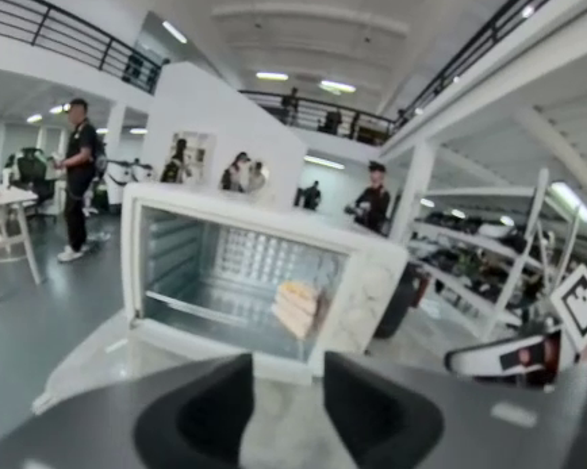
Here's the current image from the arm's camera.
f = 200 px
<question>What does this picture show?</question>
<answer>It shows a gripper's wide-angle view of a white toaster-style oven in a large workshop-like room with people in the background.</answer>
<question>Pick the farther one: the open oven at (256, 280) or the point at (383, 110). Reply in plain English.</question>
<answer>I think the point at (383, 110).</answer>
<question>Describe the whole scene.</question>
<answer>A white countertop oven sits in front of a dark two-fingered gripper, with a pale tan and whitish item at its right side. Behind it is a large, bright indoor space with a grey floor, a few people in dark clothes and white shelves on the right. An upper level with dark railings runs around the room.</answer>
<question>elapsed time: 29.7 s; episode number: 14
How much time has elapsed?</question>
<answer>The elapsed time is 29.7 s.</answer>
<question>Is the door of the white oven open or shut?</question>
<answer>The oven door is open.</answer>
